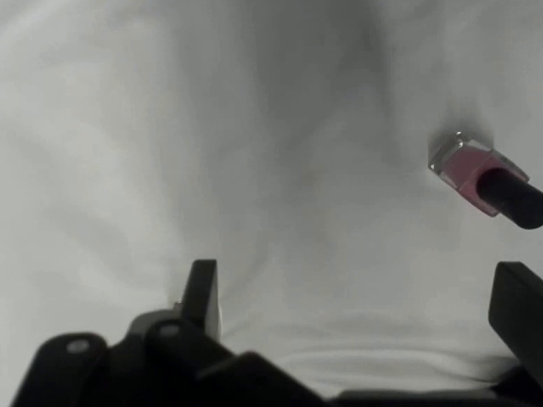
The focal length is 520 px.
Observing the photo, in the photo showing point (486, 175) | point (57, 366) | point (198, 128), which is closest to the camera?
point (57, 366)

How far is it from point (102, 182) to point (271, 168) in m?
0.095

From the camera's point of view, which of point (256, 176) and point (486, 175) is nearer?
point (486, 175)

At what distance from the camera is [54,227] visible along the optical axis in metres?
0.296

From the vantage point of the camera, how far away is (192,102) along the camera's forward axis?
27.5 centimetres

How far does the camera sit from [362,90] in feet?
0.908

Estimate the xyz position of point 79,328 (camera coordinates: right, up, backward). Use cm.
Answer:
(-12.0, -7.8, -31.9)

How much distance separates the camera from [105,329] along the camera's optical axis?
1.050ft

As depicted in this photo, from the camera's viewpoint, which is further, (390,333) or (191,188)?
(390,333)

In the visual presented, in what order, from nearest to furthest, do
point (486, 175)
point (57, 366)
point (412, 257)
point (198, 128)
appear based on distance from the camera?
point (57, 366)
point (486, 175)
point (198, 128)
point (412, 257)

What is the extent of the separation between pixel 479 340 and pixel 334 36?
0.689ft

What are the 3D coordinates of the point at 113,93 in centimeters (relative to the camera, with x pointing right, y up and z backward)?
(-8.4, 5.8, -27.1)

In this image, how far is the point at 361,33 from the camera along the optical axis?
26.7 cm

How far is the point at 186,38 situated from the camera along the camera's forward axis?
0.863 ft

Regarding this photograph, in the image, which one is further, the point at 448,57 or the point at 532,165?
the point at 532,165

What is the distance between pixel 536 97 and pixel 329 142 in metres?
0.113

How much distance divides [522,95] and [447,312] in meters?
0.135

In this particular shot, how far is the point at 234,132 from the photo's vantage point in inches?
11.08

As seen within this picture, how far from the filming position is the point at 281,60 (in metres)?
0.269

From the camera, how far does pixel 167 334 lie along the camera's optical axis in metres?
0.112

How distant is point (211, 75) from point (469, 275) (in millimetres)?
194

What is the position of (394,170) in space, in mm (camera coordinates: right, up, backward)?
(69, 19, -293)
